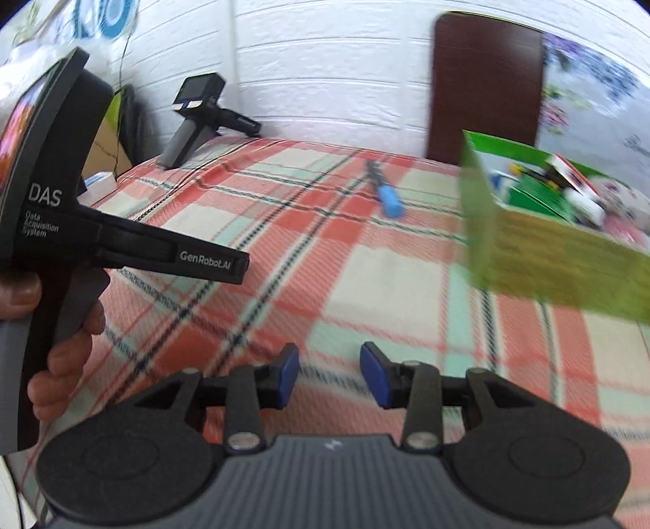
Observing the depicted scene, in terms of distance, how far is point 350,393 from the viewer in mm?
148

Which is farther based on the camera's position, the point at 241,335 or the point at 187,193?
the point at 187,193

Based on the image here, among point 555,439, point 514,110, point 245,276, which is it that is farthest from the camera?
point 514,110

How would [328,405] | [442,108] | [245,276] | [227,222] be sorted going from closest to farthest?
[328,405] < [245,276] < [227,222] < [442,108]

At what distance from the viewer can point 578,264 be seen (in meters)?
0.154

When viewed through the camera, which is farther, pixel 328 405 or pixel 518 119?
pixel 518 119

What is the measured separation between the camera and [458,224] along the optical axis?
266mm

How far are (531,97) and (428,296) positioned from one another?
356 mm

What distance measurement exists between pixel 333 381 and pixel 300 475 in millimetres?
109

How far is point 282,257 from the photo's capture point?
0.229 meters

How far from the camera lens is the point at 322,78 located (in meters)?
0.423

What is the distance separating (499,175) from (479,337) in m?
0.198

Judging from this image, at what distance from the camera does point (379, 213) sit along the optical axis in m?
0.280

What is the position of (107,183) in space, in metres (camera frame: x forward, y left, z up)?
(0.352, 0.344, 0.148)

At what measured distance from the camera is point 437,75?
13.45 inches

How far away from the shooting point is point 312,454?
0.053m

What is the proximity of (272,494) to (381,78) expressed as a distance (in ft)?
1.650

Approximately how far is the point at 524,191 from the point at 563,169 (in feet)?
0.234

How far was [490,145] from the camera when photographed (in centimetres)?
28.9

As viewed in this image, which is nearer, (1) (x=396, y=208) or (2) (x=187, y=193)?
(1) (x=396, y=208)

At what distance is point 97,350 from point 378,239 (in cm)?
23.9

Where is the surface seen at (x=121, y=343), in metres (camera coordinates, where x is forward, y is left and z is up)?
(0.169, 0.145, -0.045)

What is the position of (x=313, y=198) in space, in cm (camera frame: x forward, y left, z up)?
(30.4, 1.8, 8.4)
